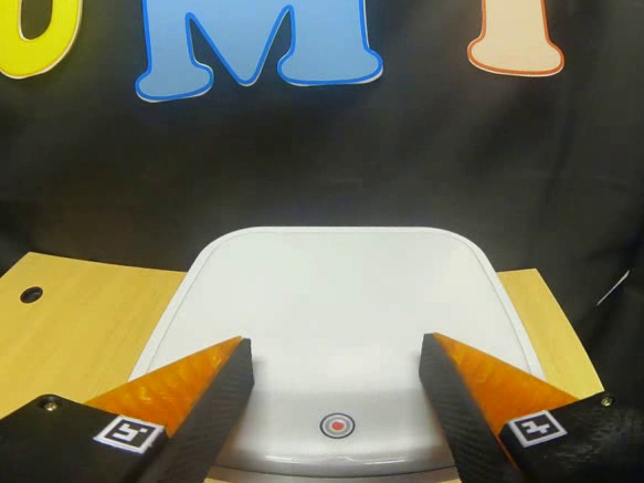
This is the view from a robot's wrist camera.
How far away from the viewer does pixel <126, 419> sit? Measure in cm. Approximately 7.6cm
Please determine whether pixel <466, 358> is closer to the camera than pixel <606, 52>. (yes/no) Yes
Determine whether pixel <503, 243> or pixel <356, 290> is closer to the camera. Pixel <356, 290>
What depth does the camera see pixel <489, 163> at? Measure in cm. Approximately 50.9cm
